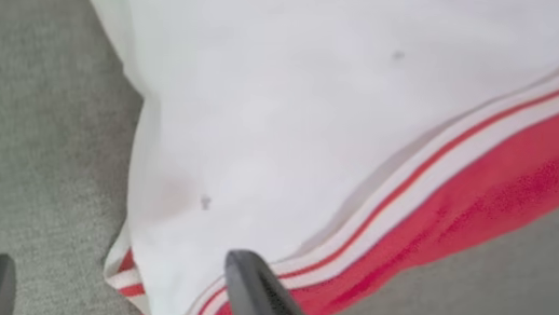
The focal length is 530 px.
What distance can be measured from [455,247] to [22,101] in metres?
0.150

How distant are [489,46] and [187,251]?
0.101 metres

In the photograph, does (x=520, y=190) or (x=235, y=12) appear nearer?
(x=235, y=12)

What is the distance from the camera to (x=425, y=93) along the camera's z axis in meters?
0.168

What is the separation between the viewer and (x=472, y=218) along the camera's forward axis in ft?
0.645

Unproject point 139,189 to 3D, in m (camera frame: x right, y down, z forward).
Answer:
(-0.038, 0.009, 0.143)

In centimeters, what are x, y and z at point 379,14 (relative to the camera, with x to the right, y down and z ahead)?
(2.4, -3.7, 15.1)

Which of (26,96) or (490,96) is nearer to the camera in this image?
(26,96)

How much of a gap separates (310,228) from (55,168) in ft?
0.262

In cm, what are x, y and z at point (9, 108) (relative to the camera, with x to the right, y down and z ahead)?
(-7.1, -1.4, 12.9)

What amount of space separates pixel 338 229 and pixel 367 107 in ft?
0.128

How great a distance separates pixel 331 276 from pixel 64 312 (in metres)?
0.088

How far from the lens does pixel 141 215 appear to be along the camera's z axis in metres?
0.145

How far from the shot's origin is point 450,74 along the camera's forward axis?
168mm

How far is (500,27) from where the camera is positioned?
0.547 ft

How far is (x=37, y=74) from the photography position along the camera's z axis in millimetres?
130

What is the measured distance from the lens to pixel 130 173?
143 millimetres

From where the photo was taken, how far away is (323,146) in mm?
161

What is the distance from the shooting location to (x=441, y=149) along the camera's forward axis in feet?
0.580

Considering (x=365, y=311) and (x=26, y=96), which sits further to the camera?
(x=365, y=311)
